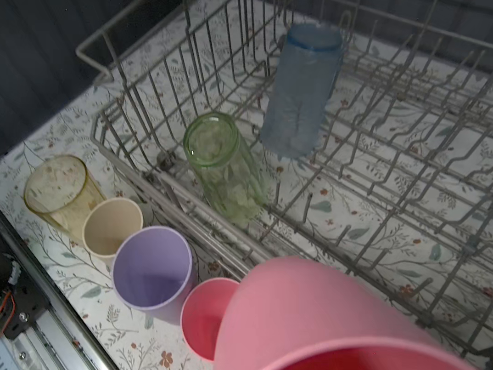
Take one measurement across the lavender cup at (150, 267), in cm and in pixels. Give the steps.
Real size ≈ 9.3 cm
Edges: (116, 254), (194, 285)
Size in pixels = √((194 − 116)² + (285 − 254)²) = 84 px
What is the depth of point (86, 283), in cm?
46.8
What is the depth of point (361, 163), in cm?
48.0
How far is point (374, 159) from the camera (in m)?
0.478
